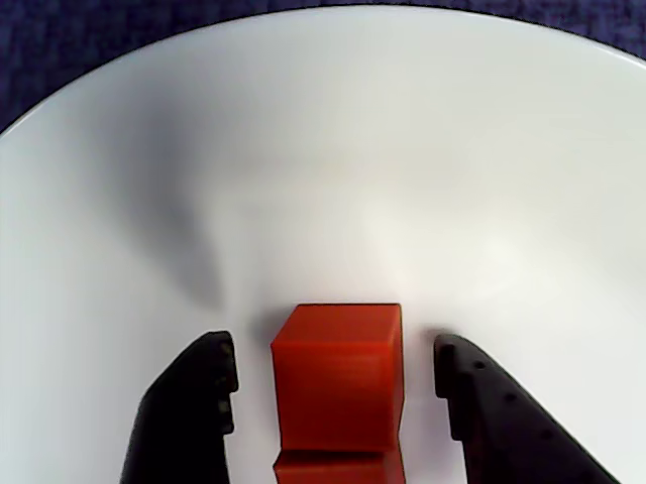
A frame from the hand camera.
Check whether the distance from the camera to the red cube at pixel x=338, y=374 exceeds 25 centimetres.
No

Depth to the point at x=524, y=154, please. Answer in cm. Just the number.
9.5

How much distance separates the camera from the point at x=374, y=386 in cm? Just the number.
9.9

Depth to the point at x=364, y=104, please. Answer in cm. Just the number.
9.4

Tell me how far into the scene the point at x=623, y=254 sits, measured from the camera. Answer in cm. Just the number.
10.0

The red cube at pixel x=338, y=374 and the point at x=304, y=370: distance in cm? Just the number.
0.6

